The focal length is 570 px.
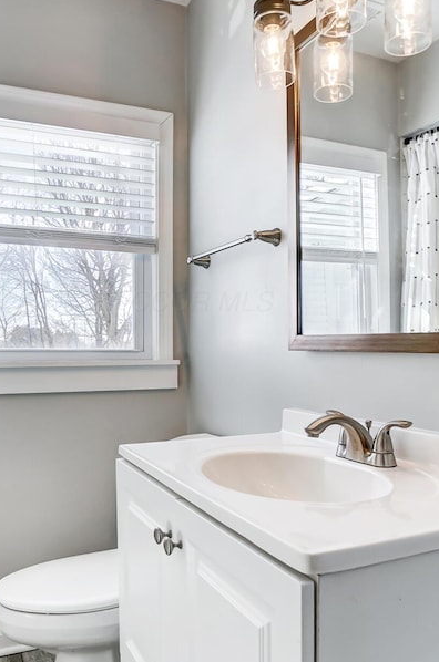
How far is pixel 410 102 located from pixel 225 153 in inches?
36.5

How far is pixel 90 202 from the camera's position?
216 cm

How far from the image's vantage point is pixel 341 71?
134cm

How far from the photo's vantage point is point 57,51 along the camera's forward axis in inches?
81.6

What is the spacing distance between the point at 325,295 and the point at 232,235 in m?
0.59

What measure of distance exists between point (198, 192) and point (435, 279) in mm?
1287

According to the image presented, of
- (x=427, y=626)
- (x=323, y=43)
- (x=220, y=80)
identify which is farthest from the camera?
(x=220, y=80)

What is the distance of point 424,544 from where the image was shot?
737 millimetres

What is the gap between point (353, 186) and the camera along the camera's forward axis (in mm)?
1352

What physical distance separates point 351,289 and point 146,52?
1.48 meters

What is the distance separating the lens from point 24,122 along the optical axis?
203 cm

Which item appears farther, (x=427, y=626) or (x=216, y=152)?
(x=216, y=152)

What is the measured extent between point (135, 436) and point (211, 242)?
82cm

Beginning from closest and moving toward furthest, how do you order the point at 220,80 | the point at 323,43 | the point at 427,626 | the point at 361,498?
the point at 427,626 < the point at 361,498 < the point at 323,43 < the point at 220,80

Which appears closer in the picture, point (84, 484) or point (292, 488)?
point (292, 488)

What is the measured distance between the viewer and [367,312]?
1324 millimetres

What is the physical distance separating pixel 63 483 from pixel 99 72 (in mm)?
1584

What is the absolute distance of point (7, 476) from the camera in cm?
203

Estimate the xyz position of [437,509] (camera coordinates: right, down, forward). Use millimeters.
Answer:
(312, 256, 839)

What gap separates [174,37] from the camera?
2.29 metres

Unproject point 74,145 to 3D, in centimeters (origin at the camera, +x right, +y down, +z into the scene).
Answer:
(-56, -72, 215)

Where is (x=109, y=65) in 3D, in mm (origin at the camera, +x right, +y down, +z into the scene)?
(-436, -1050, 2165)
